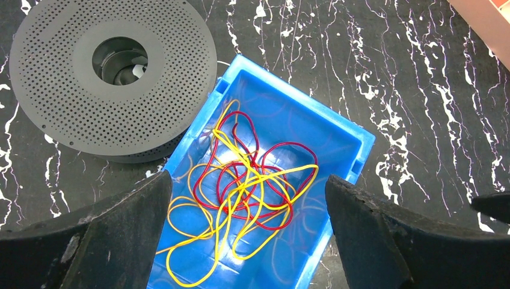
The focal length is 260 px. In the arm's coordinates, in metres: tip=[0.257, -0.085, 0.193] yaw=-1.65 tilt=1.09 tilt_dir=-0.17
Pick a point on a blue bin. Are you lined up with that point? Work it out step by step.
Blue bin: pixel (337, 129)
Spot straight below the gripper: (224, 189)
Error right in the image ≈ 0.097 m
Error up in the image ≈ 0.053 m
Image right, in the arm's axes = (cos(yaw), sin(yaw)) = (cos(-1.65), sin(-1.65)) = (-0.079, -0.997)
Image up, in the arm's axes = (-sin(yaw), cos(yaw)) = (0.997, -0.079)
Move = error right × image right + error up × image up = 0.097 × (-0.079, -0.997) + 0.053 × (0.997, -0.079) = (0.045, -0.101) m
Goal = tip + move = (0.257, -0.085) + (0.045, -0.101) = (0.302, -0.186) m
Length of the move = √(0.045² + (-0.101)²) = 0.111 m
Lined up (within 0.02 m)? 0.111 ≥ 0.02, so no
